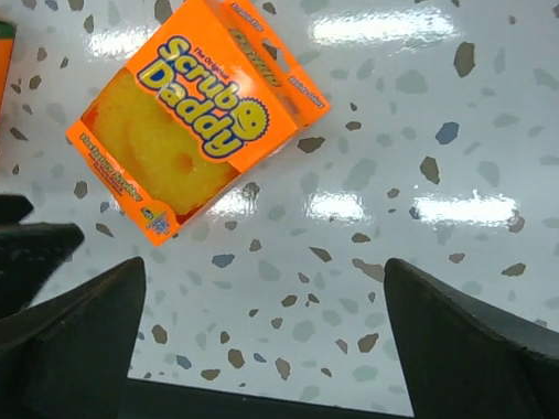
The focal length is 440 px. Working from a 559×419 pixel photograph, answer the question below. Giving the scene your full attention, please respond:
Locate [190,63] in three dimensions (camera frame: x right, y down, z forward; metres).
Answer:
(-0.055, -0.089, 0.265)

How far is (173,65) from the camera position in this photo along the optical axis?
267mm

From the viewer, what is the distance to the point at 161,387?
38.8 centimetres

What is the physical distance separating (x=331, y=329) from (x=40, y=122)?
0.287 metres

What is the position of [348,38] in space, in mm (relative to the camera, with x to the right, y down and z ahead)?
(45, -111, 283)

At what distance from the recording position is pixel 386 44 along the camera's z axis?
27.9 centimetres

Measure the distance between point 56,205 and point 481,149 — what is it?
1.089ft

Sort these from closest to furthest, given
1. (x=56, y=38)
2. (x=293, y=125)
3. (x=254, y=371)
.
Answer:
(x=293, y=125) → (x=56, y=38) → (x=254, y=371)

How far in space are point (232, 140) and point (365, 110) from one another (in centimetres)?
9.2

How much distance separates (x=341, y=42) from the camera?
0.284 meters

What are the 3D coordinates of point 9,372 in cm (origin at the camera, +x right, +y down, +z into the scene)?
(-4.5, 2.7, 6.9)

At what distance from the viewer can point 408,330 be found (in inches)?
4.90

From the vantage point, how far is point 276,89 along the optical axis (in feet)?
0.884

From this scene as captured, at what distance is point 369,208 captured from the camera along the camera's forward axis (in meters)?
0.308

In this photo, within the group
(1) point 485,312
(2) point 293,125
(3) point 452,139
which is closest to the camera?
(1) point 485,312

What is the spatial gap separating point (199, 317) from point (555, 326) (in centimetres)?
26.6

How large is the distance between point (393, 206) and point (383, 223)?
0.045 ft

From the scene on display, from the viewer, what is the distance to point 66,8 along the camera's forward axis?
31.7 cm

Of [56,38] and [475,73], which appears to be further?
[56,38]

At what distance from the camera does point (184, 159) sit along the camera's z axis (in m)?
0.281

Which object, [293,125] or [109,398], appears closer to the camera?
[109,398]

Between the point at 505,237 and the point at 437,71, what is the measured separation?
0.393 ft

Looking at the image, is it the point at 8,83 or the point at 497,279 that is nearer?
the point at 497,279
